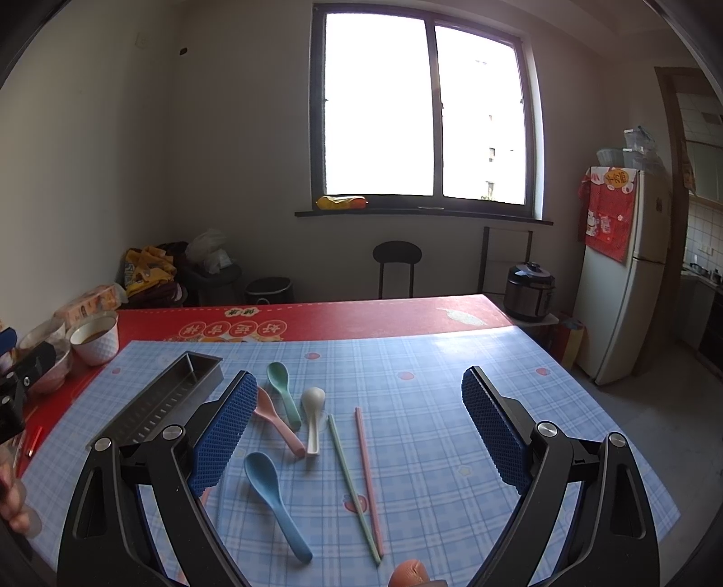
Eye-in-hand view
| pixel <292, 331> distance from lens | 621mm |
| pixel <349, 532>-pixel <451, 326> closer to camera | Pixel <349, 532> |
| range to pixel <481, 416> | 89mm |
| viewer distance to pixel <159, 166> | 1127mm |
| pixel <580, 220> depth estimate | 1380mm |
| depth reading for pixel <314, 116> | 1239mm |
